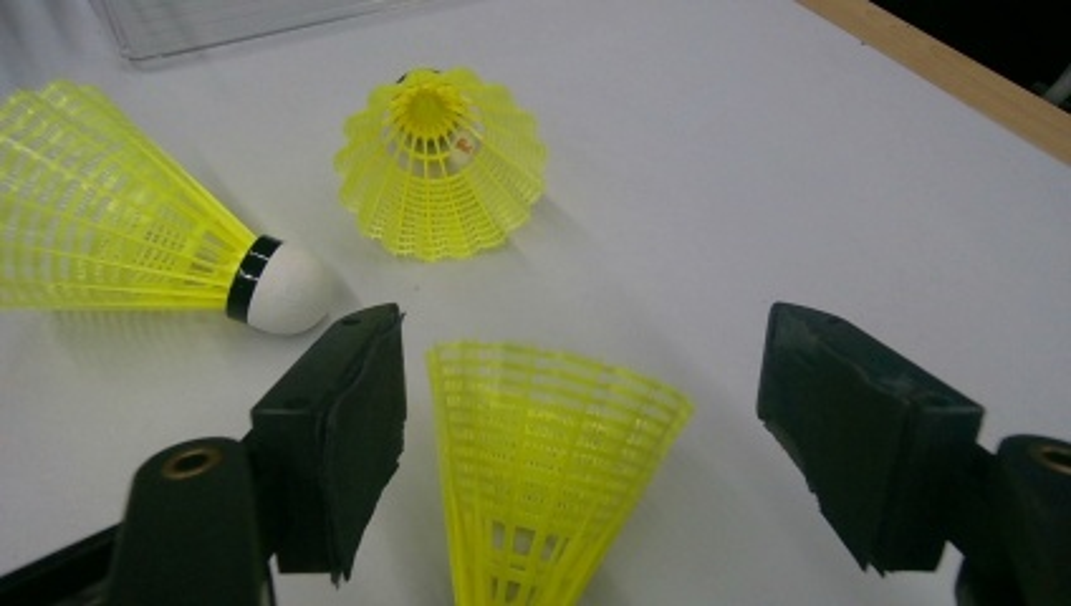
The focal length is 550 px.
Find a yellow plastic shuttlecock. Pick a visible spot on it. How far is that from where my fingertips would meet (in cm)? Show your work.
Where the fingertips would meet: at (577, 335), depth ≈ 11.2 cm
Yellow plastic shuttlecock: at (559, 425), depth ≈ 10.9 cm
Ahead = object depth - fingertip depth = 10.9 - 11.2 = -0.3 cm
Right of the fingertips ≈ -0.4 cm
Down from the fingertips ≈ 1.8 cm
Distance = √(ahead² + right² + down²) = √((-0.3)² + (-0.4)² + 1.8²) = 1.9 cm
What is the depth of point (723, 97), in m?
0.263
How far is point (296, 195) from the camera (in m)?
0.200
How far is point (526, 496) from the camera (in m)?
0.110
